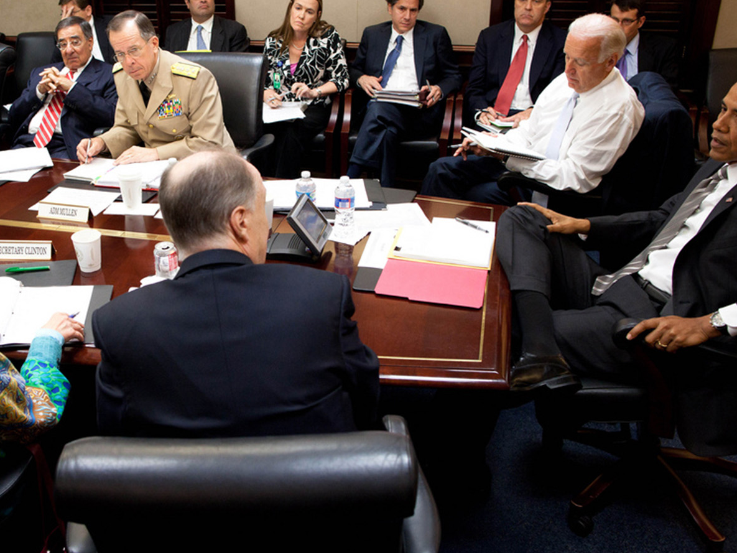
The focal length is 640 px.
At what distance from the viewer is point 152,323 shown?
39.7 inches

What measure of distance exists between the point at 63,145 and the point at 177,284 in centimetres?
270

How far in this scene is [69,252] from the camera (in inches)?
76.7

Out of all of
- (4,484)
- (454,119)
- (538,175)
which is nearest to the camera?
(4,484)

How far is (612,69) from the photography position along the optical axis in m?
2.69

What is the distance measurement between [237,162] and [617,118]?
6.05 feet

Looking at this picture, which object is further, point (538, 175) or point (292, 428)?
point (538, 175)

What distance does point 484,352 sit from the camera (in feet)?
4.96

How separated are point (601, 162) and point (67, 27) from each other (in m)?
2.63

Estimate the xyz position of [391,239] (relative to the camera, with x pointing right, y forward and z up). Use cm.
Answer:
(7, 202, 12)

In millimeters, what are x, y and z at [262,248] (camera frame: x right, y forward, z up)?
(-227, 1364, 60)

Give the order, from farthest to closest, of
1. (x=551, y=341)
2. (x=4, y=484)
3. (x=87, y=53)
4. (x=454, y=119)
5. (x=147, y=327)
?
(x=454, y=119), (x=87, y=53), (x=551, y=341), (x=4, y=484), (x=147, y=327)

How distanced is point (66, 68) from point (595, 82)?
2.57 metres

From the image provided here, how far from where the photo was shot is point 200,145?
2870 millimetres

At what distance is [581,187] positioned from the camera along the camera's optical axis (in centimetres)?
272

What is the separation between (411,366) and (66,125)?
2600mm

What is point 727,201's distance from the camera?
1.78 meters

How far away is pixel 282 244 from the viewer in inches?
75.9

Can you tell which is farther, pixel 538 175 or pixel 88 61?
pixel 88 61

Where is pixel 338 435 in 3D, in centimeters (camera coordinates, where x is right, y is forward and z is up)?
(-4, 82, -20)

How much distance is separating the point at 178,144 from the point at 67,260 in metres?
1.09

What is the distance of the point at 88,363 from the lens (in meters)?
1.51

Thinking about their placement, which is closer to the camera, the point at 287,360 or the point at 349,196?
the point at 287,360
